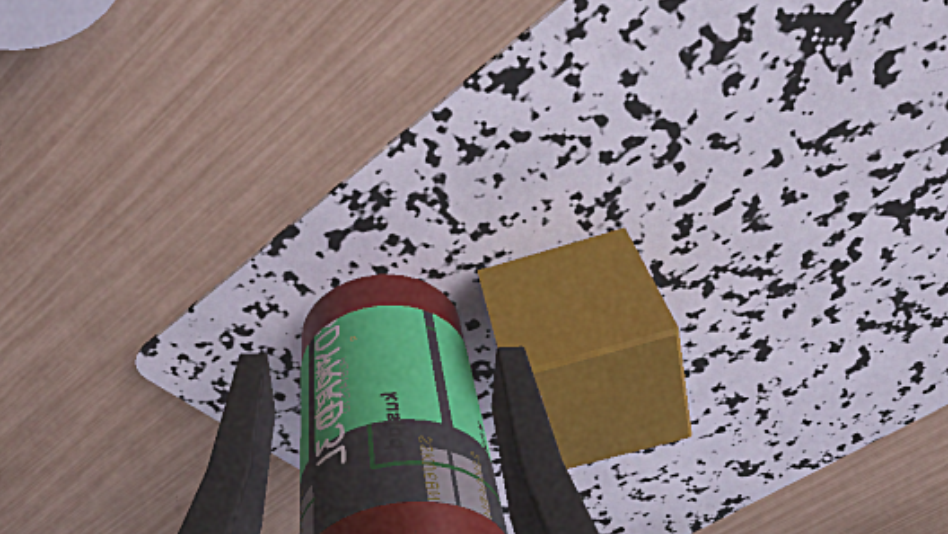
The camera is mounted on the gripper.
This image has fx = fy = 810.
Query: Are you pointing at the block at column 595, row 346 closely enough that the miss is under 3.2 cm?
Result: no
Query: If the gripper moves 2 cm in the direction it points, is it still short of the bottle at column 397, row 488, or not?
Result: no
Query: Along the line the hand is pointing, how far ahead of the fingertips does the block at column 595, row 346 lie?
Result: about 1.8 in
